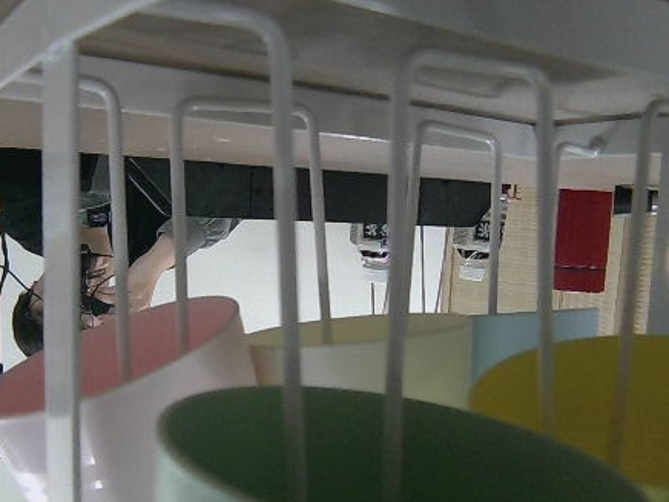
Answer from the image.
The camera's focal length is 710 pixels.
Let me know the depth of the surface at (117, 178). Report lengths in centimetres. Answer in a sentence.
The camera sees the surface at (117, 178) at a depth of 18.4 cm.
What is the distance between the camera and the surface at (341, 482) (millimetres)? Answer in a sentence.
Seen from the camera, the surface at (341, 482) lies at a depth of 136 mm.
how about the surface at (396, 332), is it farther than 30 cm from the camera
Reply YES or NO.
NO
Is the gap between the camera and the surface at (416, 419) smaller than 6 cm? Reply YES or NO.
NO
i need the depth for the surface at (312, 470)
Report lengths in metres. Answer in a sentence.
The surface at (312, 470) has a depth from the camera of 0.136 m.
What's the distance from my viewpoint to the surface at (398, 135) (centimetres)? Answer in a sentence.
The distance from the camera to the surface at (398, 135) is 13.3 cm.
